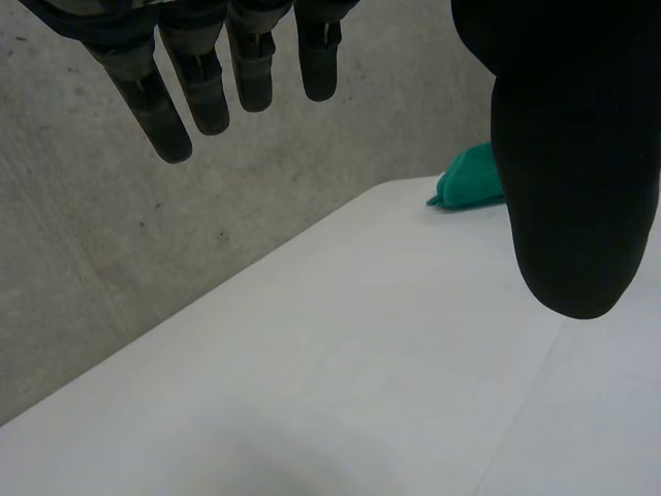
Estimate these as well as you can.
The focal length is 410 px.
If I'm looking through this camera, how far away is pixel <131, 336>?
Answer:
Approx. 24.3 in.
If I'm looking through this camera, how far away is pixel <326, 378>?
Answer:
Approx. 14.4 in.
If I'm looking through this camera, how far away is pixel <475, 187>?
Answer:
Approx. 23.3 in.
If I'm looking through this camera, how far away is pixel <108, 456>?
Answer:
Approx. 14.7 in.
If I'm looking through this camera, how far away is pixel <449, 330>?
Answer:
Approx. 14.6 in.
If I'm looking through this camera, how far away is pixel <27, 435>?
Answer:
Approx. 18.3 in.
